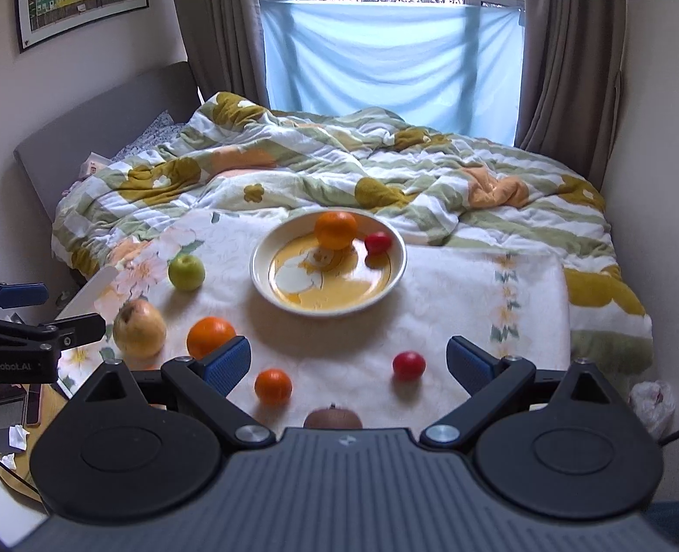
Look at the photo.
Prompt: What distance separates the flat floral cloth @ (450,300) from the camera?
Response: From the viewpoint of this photo, the flat floral cloth @ (450,300) is 38.4 cm away.

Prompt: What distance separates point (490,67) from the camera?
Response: From the viewpoint of this photo, point (490,67) is 113.0 cm away.

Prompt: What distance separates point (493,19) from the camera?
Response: From the viewpoint of this photo, point (493,19) is 95.5 cm away.

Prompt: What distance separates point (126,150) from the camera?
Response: From the viewpoint of this photo, point (126,150) is 113.8 cm away.

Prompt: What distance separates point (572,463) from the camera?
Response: From the viewpoint of this photo, point (572,463) is 4.0 cm away.

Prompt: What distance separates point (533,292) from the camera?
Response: From the viewpoint of this photo, point (533,292) is 37.5 cm away.

